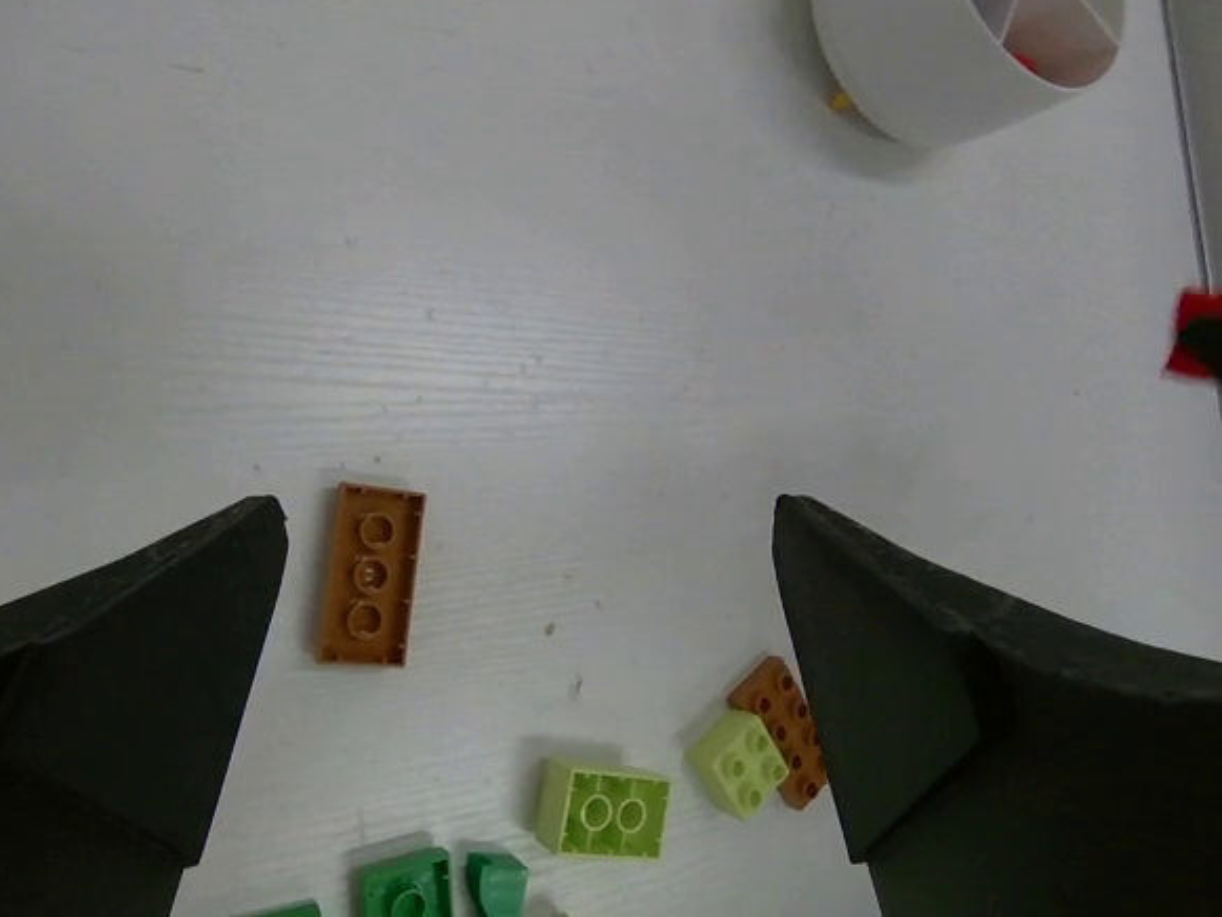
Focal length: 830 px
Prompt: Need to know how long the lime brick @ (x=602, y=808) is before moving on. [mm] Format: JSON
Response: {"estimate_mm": 51}

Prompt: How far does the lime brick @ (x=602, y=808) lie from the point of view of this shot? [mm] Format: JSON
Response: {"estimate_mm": 317}

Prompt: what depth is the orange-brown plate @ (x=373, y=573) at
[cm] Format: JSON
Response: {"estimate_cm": 30.1}

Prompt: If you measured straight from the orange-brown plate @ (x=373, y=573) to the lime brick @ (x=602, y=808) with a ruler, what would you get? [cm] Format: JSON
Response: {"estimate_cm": 12.8}

